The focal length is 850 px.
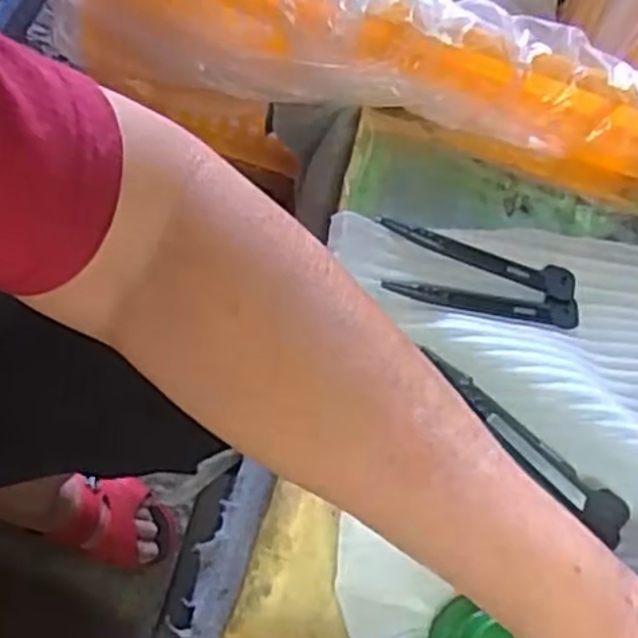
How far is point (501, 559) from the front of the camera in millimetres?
262

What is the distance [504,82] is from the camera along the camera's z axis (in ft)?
1.418

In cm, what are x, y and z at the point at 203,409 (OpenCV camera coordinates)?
(-3.9, 3.0, 28.3)

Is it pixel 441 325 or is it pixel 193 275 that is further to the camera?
pixel 441 325

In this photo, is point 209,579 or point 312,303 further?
point 209,579

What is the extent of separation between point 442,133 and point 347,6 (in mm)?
81

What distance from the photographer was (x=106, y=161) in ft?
0.812

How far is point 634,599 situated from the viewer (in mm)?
263

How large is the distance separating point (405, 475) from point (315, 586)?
0.314 ft

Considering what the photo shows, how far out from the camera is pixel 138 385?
0.491 m

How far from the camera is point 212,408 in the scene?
27.9cm

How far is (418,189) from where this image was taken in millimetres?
414

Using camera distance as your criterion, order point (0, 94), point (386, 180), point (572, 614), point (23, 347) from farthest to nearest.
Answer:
point (23, 347)
point (386, 180)
point (572, 614)
point (0, 94)

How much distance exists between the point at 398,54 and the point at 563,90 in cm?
8.2

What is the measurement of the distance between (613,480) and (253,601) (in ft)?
0.531

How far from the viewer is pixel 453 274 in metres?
0.400

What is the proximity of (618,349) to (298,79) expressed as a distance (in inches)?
7.92

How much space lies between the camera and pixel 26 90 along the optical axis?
0.763 feet

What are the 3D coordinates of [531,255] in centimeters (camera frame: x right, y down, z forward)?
(10.0, -3.1, 41.6)

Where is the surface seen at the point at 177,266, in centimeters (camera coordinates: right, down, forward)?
(-4.4, -1.7, 26.2)

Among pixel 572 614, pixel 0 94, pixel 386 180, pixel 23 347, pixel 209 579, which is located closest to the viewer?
pixel 0 94

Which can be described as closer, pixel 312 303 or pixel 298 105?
pixel 312 303

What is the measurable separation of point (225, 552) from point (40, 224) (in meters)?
0.175
